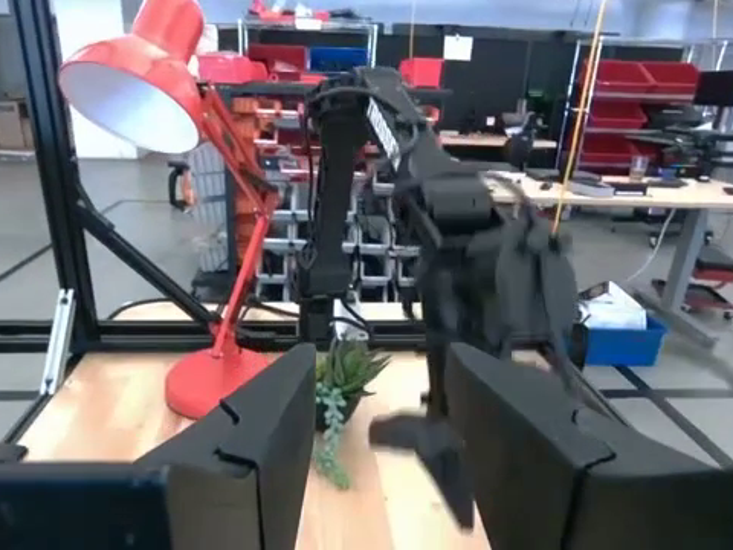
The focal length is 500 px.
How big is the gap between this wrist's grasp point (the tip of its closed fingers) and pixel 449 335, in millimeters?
276

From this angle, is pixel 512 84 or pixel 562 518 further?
pixel 512 84

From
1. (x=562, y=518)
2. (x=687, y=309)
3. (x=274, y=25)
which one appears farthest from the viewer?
(x=274, y=25)

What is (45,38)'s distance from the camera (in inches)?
22.48

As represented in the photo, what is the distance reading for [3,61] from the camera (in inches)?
213.88

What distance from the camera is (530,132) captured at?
4.19 m

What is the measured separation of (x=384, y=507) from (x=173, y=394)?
0.982ft

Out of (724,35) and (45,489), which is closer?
(45,489)

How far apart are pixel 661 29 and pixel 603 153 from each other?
5.013 feet

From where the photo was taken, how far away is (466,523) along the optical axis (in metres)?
0.38

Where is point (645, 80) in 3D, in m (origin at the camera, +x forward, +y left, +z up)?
(4.736, -2.550, 1.791)

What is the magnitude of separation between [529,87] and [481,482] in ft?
17.88

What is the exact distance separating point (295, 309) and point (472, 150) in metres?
3.95

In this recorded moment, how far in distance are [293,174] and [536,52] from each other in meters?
3.54

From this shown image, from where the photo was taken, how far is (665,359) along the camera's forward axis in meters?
2.55

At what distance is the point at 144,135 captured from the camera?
451mm

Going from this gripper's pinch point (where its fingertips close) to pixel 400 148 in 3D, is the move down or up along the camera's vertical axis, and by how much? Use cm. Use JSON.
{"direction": "up", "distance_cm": 12.8}

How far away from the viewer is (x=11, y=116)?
5.42 meters

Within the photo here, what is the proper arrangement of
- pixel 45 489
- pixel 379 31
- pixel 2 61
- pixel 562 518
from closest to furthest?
1. pixel 45 489
2. pixel 562 518
3. pixel 379 31
4. pixel 2 61

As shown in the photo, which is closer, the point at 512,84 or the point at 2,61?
the point at 512,84

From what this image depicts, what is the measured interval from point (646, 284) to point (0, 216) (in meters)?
5.05

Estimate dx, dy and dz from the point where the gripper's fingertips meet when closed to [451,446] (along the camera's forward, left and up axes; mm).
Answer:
(259, -59, -107)

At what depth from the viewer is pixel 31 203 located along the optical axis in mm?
4376

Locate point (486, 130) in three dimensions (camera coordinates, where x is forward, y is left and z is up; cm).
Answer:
(504.3, -118.2, 143.9)

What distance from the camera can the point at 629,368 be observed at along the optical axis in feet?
8.12

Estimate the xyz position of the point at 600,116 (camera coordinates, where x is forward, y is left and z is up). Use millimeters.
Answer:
(4849, -2205, 1496)

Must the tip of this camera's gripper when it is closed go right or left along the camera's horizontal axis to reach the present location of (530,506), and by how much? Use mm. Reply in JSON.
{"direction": "right", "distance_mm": 21}
